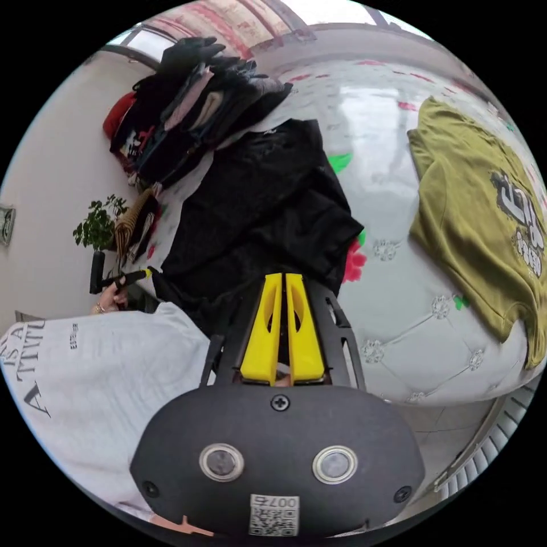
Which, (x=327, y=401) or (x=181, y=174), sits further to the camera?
(x=181, y=174)

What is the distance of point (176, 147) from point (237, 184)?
1.701 ft

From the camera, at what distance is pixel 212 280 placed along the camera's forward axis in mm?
365

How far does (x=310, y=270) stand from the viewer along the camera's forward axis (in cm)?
26.0

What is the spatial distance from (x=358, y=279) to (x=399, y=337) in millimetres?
108

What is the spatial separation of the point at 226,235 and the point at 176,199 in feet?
1.653

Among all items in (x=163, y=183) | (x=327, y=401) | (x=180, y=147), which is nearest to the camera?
(x=327, y=401)

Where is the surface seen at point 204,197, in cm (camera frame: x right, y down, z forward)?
(-23.2, -26.9, 46.9)

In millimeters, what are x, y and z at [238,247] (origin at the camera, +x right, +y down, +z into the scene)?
(-79, -67, 347)

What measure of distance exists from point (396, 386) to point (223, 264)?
0.408 m

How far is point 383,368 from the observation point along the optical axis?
0.178m

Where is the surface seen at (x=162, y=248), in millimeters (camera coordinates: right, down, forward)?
(-466, -122, 566)

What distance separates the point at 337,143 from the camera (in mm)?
289

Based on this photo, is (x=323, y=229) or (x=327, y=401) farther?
(x=323, y=229)

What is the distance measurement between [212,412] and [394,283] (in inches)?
10.13

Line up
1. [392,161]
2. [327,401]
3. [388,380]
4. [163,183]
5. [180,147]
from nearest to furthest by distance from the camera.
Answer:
[327,401], [388,380], [392,161], [180,147], [163,183]

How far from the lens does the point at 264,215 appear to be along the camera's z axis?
0.332 meters

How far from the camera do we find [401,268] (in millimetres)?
196

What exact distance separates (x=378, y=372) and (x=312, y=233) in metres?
0.250

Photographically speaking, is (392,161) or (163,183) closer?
(392,161)

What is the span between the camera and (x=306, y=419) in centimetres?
3.9

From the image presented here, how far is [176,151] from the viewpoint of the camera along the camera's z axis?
544 millimetres

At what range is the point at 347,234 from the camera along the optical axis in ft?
0.773
